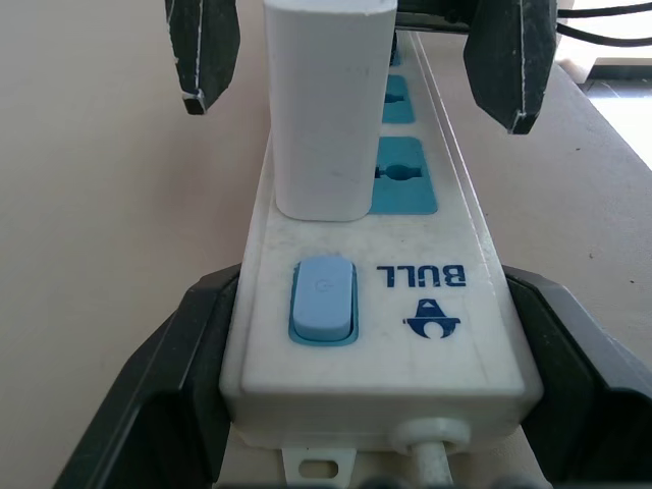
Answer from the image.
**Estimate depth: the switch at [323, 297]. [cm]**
7.9 centimetres

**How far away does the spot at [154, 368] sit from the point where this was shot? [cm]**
6.3 centimetres

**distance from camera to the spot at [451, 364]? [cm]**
7.1 centimetres

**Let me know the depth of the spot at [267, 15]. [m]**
0.073 metres

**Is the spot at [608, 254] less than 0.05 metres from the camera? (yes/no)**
no

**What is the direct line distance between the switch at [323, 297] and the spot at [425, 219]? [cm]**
3.5 centimetres

